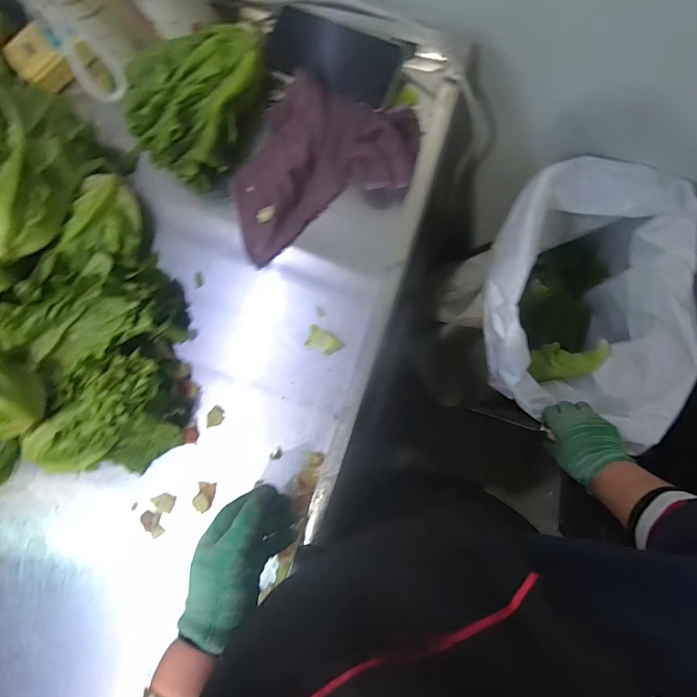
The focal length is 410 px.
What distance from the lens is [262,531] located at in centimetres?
40.6

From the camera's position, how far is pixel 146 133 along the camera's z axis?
1.474 ft

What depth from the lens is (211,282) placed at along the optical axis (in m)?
1.394

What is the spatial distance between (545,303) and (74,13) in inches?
32.75

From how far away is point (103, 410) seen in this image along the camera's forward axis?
427 millimetres

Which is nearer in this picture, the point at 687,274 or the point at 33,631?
the point at 33,631

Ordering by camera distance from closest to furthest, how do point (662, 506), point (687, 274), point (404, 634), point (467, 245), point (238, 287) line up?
point (404, 634)
point (662, 506)
point (687, 274)
point (467, 245)
point (238, 287)

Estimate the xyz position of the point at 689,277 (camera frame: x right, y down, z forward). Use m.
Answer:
(0.470, -0.097, 0.560)

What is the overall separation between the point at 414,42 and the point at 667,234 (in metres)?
0.460

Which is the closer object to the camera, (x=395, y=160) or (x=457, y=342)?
(x=395, y=160)

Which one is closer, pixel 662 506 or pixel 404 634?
pixel 404 634

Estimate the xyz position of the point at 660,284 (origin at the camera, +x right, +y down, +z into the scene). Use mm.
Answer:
(445, -90, 580)

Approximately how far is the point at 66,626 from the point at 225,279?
1.095m

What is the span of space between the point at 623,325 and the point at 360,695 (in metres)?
0.703

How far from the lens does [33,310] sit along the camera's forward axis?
16.15 inches

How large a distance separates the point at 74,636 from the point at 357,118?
2.160 ft

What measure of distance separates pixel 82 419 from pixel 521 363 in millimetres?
543

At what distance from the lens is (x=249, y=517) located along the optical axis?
0.355 m

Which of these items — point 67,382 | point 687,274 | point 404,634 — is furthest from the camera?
point 687,274

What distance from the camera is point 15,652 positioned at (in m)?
0.480

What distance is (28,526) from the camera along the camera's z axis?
0.496 metres

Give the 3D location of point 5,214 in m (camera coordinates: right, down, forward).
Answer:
(-0.349, -0.136, 0.432)

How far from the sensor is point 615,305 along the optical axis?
0.705 m
